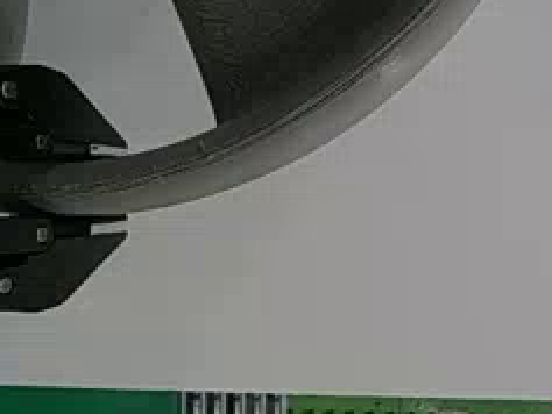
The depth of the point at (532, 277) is 30.2 centimetres.
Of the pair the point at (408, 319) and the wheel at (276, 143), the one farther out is the point at (408, 319).
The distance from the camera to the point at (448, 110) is 29.4 centimetres.
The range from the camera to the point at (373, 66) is 11.0 centimetres.
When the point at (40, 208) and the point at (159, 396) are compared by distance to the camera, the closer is the point at (40, 208).
